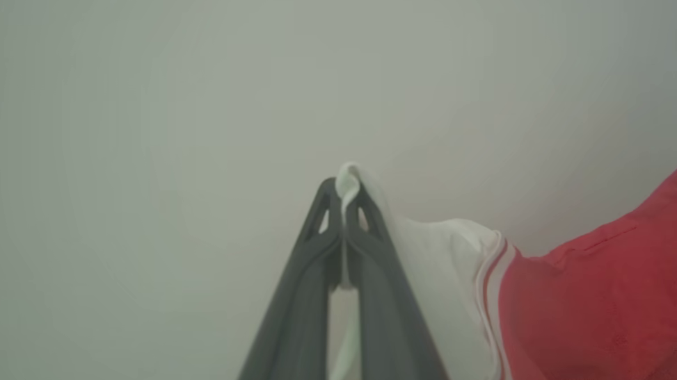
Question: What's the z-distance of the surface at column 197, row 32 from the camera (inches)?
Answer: 12.6 in

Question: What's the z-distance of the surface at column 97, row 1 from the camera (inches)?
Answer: 11.8 in

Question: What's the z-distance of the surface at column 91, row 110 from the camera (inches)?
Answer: 12.5 in

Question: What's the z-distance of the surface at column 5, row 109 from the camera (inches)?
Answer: 12.0 in

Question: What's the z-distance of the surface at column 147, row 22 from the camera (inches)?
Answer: 12.2 in

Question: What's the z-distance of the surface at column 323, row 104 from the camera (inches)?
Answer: 14.1 in

